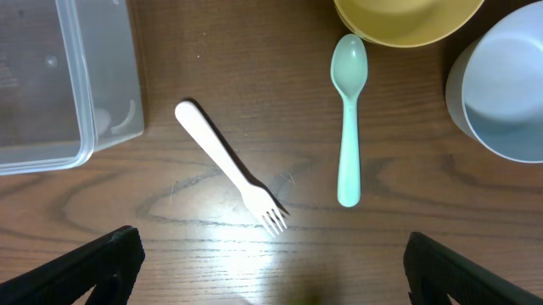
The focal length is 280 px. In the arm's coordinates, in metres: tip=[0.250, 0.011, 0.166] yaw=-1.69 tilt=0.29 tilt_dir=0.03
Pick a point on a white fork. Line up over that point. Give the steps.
White fork: at (259, 202)
Going straight down, the gripper lands at: (278, 161)
Offset right in the image ≈ -0.019 m
Offset up in the image ≈ -0.043 m
Image right, in the arm's axes = (cos(yaw), sin(yaw)) = (cos(-1.69), sin(-1.69)) = (-0.119, -0.993)
Image up, in the arm's axes = (-sin(yaw), cos(yaw)) = (0.993, -0.119)
Move = offset right × image right + offset up × image up = -0.019 × (-0.119, -0.993) + (-0.043) × (0.993, -0.119) = (-0.040, 0.024) m
Target = tip + move = (0.250, 0.011) + (-0.040, 0.024) = (0.210, 0.035) m
Distance to move = √((-0.040)² + 0.024²) = 0.047 m
Lined up before the move (within 0.02 m)? 0.047 ≥ 0.02, so no
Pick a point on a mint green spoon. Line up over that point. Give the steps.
Mint green spoon: at (349, 58)
Going straight down, the gripper lands at: (278, 161)
Offset right in the image ≈ 0.063 m
Offset up in the image ≈ 0.096 m
Image right, in the arm's axes = (cos(yaw), sin(yaw)) = (cos(-1.69), sin(-1.69)) = (-0.119, -0.993)
Image up, in the arm's axes = (-sin(yaw), cos(yaw)) = (0.993, -0.119)
Move = offset right × image right + offset up × image up = 0.063 × (-0.119, -0.993) + 0.096 × (0.993, -0.119) = (0.088, -0.074) m
Target = tip + move = (0.250, 0.011) + (0.088, -0.074) = (0.338, -0.063) m
Distance to move = √(0.088² + (-0.074)²) = 0.115 m
Lined up before the move (within 0.02 m)? 0.115 ≥ 0.02, so no
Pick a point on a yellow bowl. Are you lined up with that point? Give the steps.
Yellow bowl: at (400, 24)
Going straight down, the gripper lands at: (278, 161)
Offset right in the image ≈ 0.107 m
Offset up in the image ≈ 0.127 m
Image right, in the arm's axes = (cos(yaw), sin(yaw)) = (cos(-1.69), sin(-1.69)) = (-0.119, -0.993)
Image up, in the arm's axes = (-sin(yaw), cos(yaw)) = (0.993, -0.119)
Move = offset right × image right + offset up × image up = 0.107 × (-0.119, -0.993) + 0.127 × (0.993, -0.119) = (0.113, -0.121) m
Target = tip + move = (0.250, 0.011) + (0.113, -0.121) = (0.363, -0.110) m
Distance to move = √(0.113² + (-0.121)²) = 0.166 m
Lined up (within 0.02 m)? 0.166 ≥ 0.02, so no
